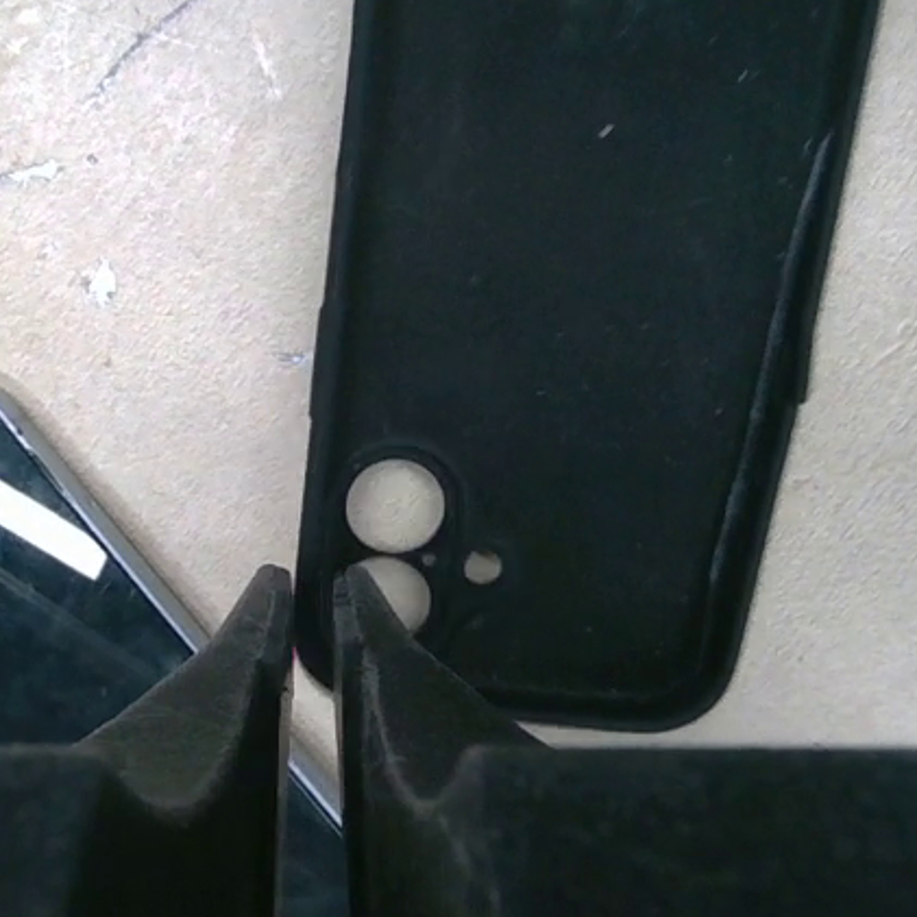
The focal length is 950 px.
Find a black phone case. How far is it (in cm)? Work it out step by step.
Pixel: (602, 101)
Edges: (327, 291), (810, 346)
Size in the image = sqrt((810 - 327)^2 + (346 - 291)^2) = 486 px
Real size ≈ 7.9 cm
Depth = focal length * real size / size in the image = 950 * 7.9 / 486 = 15.4 cm
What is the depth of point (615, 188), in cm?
15.0
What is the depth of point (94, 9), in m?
0.155
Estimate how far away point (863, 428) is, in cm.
15.8
